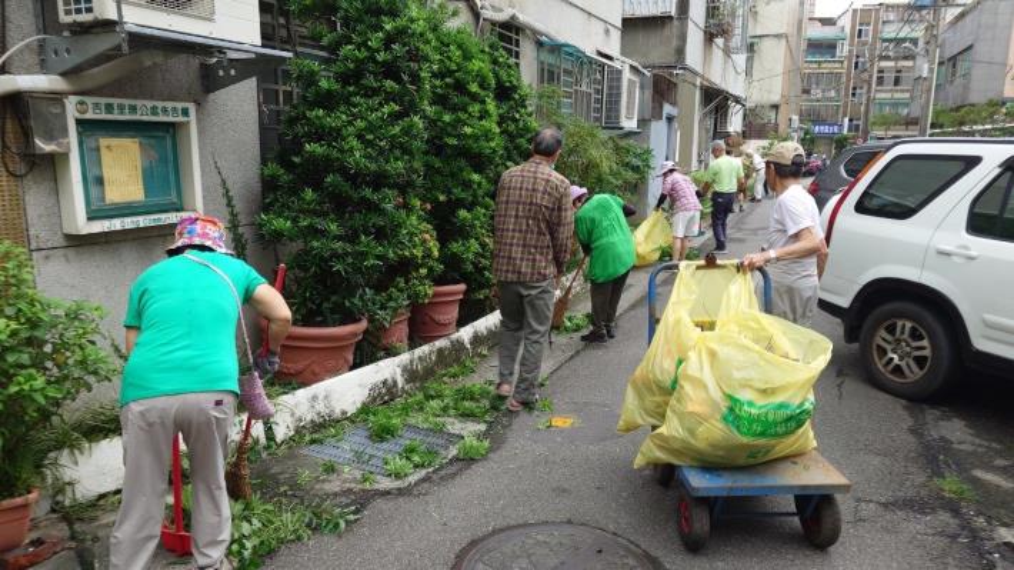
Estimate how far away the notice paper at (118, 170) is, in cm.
429.3
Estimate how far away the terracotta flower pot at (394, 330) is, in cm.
587.1
